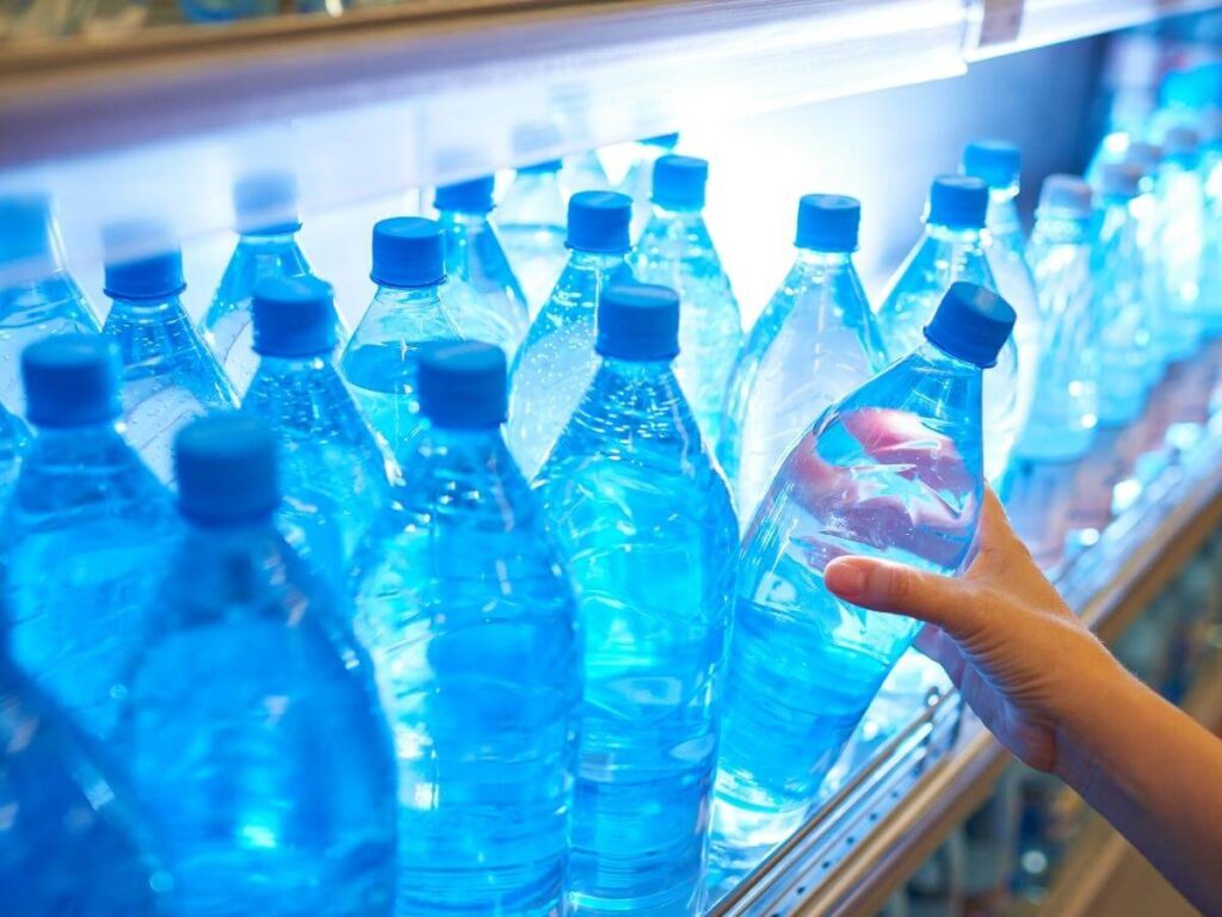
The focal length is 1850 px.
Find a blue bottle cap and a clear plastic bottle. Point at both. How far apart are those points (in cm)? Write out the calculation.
Blue bottle cap: at (226, 469), depth ≈ 55.5 cm
Clear plastic bottle: at (835, 512), depth ≈ 80.7 cm
Offset across the image ≈ 21.5 cm
Depth offset = 80.7 − 55.5 = 25.2 cm
Total distance = √(offset across the image² + depth offset²) = √(21.5² + 25.2²) = 33.1 cm
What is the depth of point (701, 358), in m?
0.962
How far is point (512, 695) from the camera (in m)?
0.658
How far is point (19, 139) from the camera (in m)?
0.504
